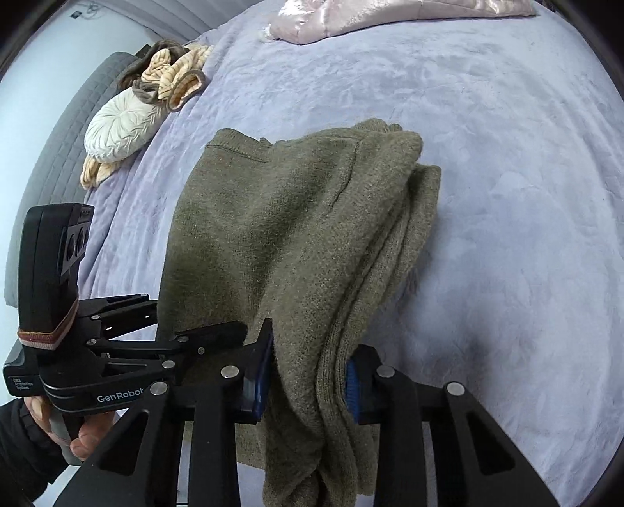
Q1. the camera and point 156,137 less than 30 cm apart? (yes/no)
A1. No.

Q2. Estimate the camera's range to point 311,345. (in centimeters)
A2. Approximately 9.6 cm.

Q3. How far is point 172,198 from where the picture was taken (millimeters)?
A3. Approximately 365 mm.

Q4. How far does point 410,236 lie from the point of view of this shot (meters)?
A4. Approximately 0.120 m.

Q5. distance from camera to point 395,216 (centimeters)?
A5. Approximately 11.5 cm.

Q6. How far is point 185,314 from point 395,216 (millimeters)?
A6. Approximately 167 mm.

